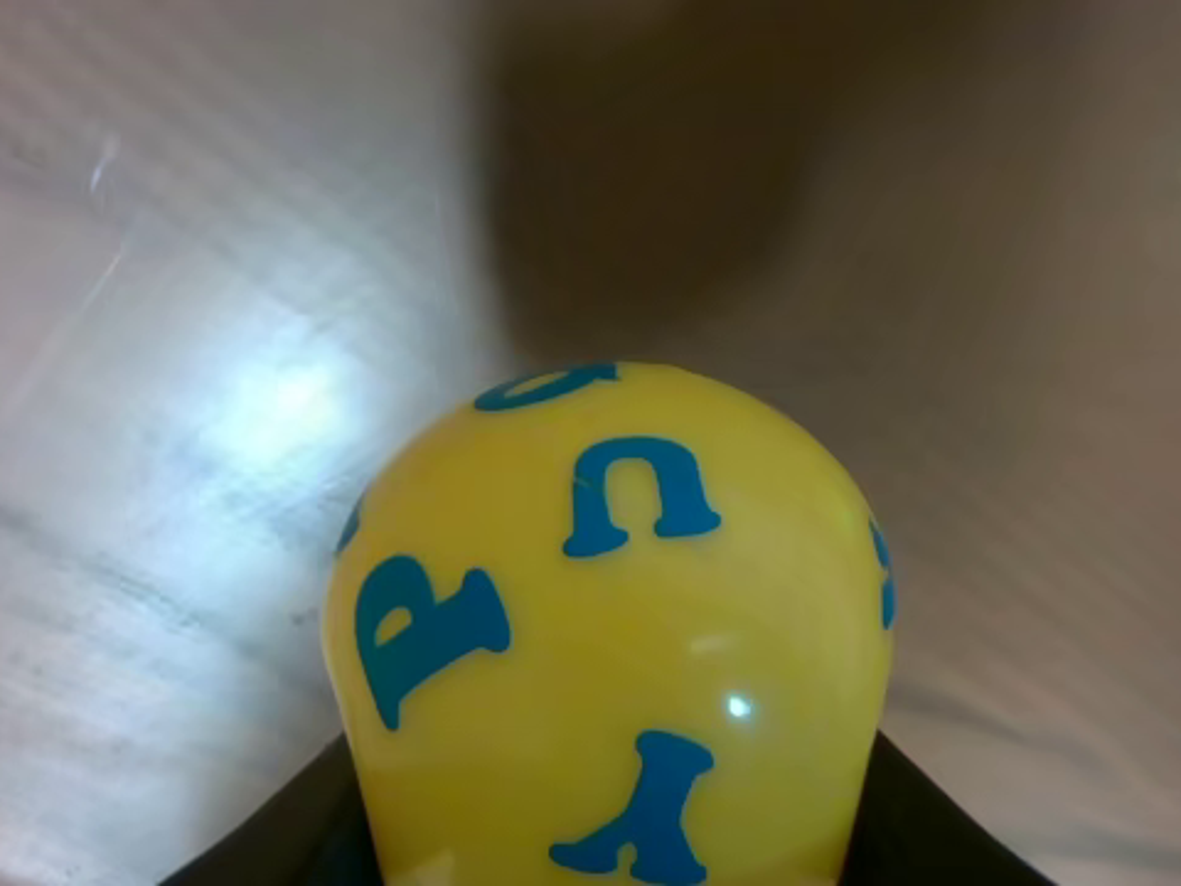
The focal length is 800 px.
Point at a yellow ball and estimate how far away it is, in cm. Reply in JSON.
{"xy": [611, 601], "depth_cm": 5.9}
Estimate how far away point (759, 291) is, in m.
0.160
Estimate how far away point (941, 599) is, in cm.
19.6
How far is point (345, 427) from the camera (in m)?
0.160
